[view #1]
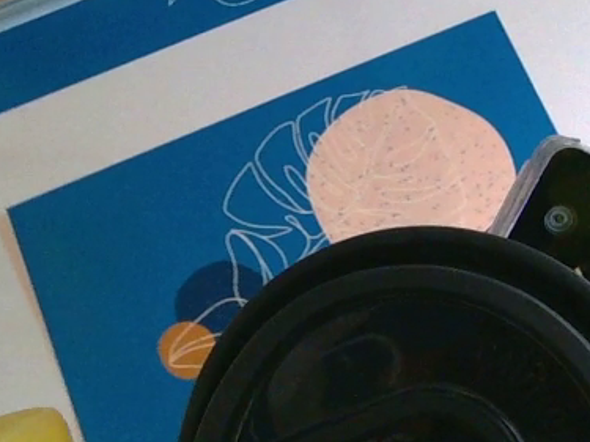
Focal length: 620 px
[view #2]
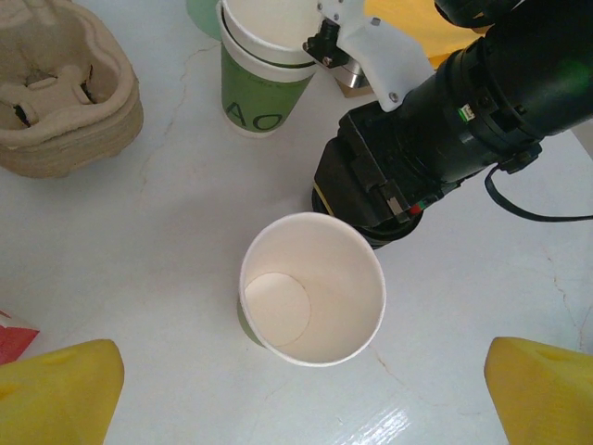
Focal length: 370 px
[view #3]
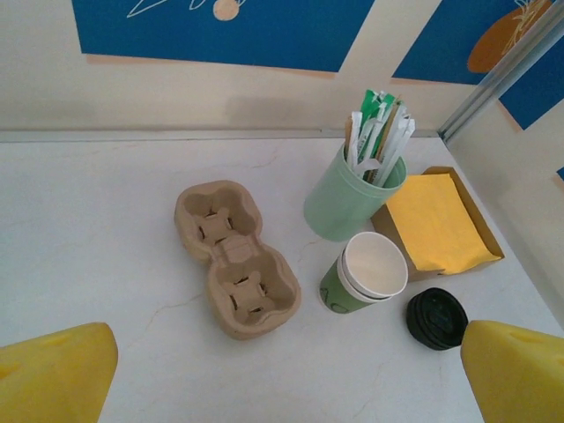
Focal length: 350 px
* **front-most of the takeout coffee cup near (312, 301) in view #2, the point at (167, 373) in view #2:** The point at (167, 373) in view #2.
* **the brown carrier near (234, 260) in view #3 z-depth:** 17.1 inches.
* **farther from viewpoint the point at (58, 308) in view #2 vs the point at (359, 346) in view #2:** The point at (58, 308) in view #2.
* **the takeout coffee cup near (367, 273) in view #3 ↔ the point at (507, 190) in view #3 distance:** 22.0 inches.
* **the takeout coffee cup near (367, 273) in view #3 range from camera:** 17.0 inches.
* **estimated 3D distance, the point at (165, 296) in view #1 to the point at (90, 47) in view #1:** 12.3 inches.
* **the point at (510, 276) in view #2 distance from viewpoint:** 15.3 inches.
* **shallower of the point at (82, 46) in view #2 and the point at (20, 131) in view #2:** The point at (20, 131) in view #2.
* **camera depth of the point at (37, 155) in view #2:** 8.9 inches.
